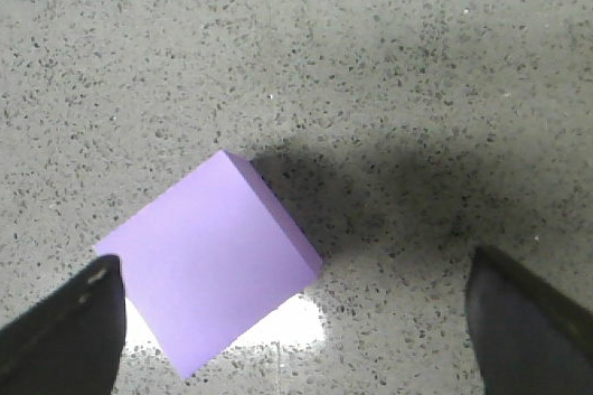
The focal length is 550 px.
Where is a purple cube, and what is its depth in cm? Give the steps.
Position in the image: (213, 254)
Opposite edges: (160, 196), (255, 322)
Span in pixels = √((255 − 160)² + (322 − 196)²) = 158 px
Actual span ≈ 5.7 cm
Distance = focal length × actual span / span in pixels = 550 × 5.7 / 158 = 19.8 cm
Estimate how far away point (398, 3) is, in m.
0.267
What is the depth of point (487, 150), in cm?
25.6
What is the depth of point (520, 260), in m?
0.250
